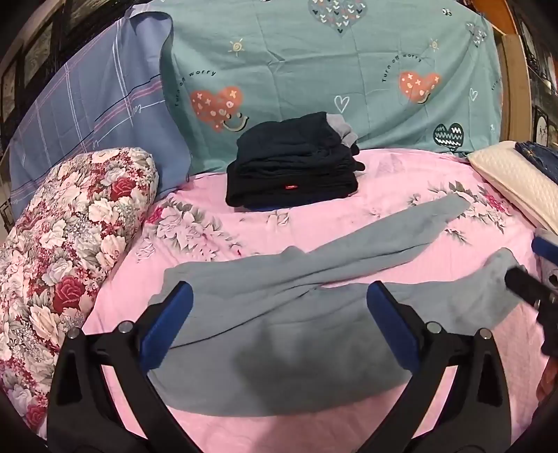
Question: Depth of the surface at (433,144) from the viewer?
1. 28.4 centimetres
2. 55.2 centimetres
3. 14.6 centimetres
4. 7.5 centimetres
Answer: 2

Question: More than 84 centimetres between the camera and the surface at (379,55)?
1. No
2. Yes
Answer: 1

Question: Between the surface at (266,248) and the surface at (360,351), what's closest to the camera?
1. the surface at (360,351)
2. the surface at (266,248)
Answer: 1

